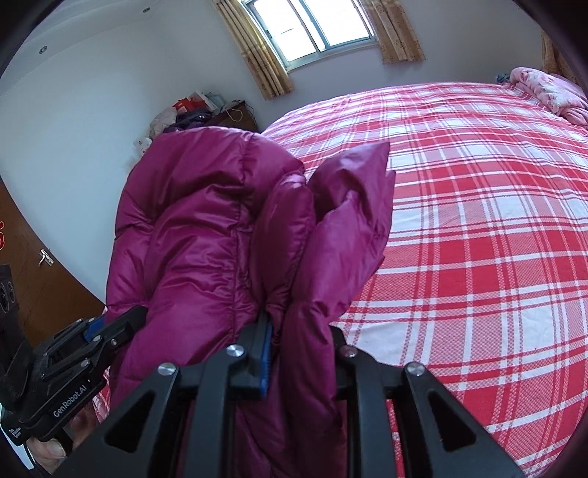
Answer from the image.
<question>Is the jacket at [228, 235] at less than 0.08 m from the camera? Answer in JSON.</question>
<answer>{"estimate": false}</answer>
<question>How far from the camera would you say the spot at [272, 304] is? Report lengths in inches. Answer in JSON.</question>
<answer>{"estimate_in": 4.2}</answer>
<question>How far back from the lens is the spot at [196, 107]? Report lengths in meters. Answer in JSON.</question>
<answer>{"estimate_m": 1.842}</answer>
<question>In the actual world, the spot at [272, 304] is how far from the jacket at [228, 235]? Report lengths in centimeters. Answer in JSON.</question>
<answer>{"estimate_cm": 5.8}</answer>
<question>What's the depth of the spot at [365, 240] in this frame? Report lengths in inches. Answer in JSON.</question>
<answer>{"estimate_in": 4.2}</answer>
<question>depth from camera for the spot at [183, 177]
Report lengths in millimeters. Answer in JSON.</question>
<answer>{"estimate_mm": 146}</answer>
